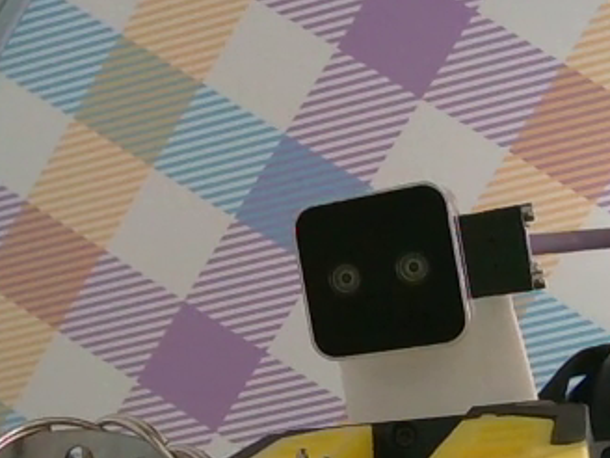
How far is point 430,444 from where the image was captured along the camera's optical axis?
0.170 m

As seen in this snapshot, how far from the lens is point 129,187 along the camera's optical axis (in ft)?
2.191

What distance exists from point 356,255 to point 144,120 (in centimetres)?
51.2

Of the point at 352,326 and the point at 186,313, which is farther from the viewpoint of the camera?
the point at 186,313

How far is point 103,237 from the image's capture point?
0.669 metres

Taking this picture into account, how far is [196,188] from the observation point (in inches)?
26.12

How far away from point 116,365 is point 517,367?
0.541m

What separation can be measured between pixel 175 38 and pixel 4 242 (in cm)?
24.6

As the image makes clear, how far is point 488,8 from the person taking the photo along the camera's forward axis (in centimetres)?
64.3

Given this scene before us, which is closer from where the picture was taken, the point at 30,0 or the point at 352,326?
the point at 352,326

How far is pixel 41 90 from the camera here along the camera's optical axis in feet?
2.212

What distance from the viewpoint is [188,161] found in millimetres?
664

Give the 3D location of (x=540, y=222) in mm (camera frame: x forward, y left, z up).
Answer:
(640, -204, 5)

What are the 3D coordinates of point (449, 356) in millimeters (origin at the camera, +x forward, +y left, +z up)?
(188, -37, -33)

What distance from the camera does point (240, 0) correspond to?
0.661 m

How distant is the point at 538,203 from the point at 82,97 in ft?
1.374

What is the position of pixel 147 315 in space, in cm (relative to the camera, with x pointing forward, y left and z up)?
(66.5, 14.4, -8.0)

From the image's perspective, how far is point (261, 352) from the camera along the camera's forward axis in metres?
0.658

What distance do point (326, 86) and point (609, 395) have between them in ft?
1.483

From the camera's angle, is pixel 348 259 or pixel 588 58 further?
pixel 588 58

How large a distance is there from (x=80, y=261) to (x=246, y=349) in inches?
6.81
